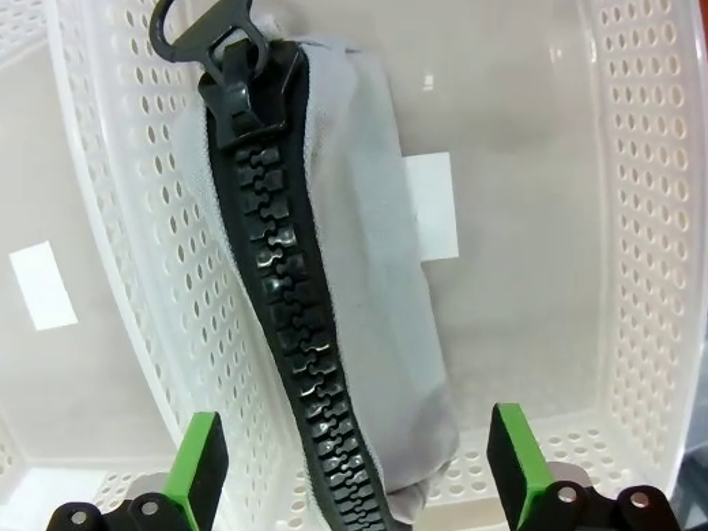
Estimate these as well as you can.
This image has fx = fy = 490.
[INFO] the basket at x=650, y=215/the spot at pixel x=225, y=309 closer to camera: the basket at x=650, y=215
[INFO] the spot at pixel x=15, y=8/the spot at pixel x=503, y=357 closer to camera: the spot at pixel x=15, y=8
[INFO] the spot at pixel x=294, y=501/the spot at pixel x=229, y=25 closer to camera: the spot at pixel x=229, y=25
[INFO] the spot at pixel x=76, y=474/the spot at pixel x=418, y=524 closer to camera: the spot at pixel x=418, y=524
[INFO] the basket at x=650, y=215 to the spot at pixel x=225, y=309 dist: 195 mm
